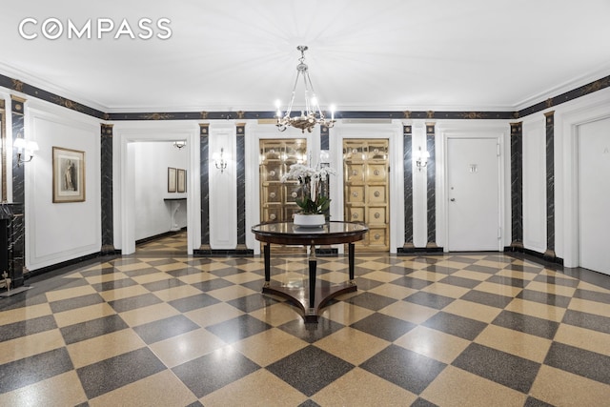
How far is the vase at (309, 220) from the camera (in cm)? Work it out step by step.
Endpoints: (293, 219), (325, 221)
True span ≈ 35.7 cm
Span in pixels = √((325 − 293)² + (221 − 219)²) = 32 px
Focal length ≈ 340 px
Distance from the camera = focal length × true span ÷ span in pixels = 340 × 35.7 ÷ 32 = 379.3 cm
